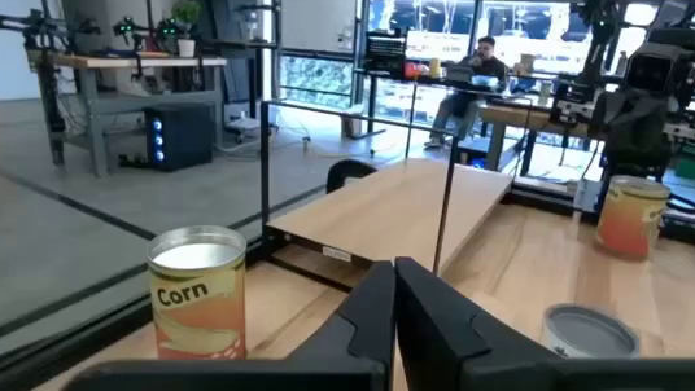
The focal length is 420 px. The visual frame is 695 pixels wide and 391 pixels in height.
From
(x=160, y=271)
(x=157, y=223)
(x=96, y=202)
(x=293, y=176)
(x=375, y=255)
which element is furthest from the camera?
(x=293, y=176)

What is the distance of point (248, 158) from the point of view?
12.180 feet

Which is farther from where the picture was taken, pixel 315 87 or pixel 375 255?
pixel 315 87

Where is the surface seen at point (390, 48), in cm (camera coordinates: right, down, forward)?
(41.5, -140.2, 402.5)

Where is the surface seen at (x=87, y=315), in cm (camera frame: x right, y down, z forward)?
(-99.7, 46.0, 160.0)

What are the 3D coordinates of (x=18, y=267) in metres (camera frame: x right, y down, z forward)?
(-1.476, 0.324, 1.879)

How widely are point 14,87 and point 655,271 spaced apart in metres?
5.543

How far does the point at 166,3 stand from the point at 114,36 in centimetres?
57.3

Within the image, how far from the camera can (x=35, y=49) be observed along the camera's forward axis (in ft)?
9.658

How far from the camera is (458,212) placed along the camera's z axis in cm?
54.7

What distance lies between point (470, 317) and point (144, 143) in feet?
12.408

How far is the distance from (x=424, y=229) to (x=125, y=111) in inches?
125.33

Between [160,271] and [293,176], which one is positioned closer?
[160,271]

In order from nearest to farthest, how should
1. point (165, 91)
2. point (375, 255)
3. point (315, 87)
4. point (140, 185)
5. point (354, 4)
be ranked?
point (375, 255) → point (140, 185) → point (165, 91) → point (354, 4) → point (315, 87)

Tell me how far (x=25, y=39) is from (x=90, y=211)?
1472 millimetres

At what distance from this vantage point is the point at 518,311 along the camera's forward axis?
42.4cm

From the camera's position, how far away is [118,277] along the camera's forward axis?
72.95 inches

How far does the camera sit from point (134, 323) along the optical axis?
0.355m

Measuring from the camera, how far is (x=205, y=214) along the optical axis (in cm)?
256.6

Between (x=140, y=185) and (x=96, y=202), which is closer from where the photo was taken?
(x=96, y=202)

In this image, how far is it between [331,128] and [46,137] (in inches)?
106.75

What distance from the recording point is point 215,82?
376.2 cm

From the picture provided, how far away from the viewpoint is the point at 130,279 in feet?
6.067
